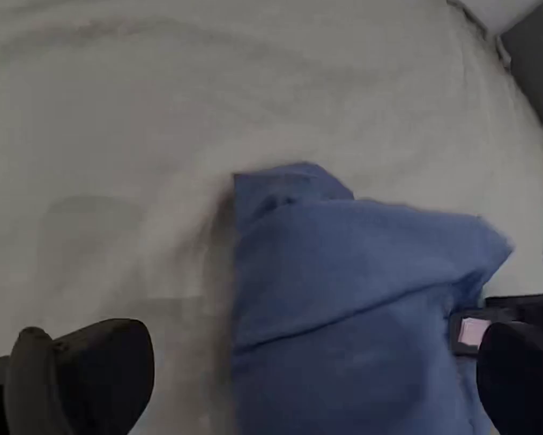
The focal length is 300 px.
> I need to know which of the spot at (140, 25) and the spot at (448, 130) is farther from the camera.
spot at (448, 130)
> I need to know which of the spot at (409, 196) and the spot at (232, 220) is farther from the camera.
spot at (409, 196)
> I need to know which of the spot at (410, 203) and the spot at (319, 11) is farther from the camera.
spot at (319, 11)
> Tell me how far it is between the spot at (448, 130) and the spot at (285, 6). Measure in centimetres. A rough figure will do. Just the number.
24
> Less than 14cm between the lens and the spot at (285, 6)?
no
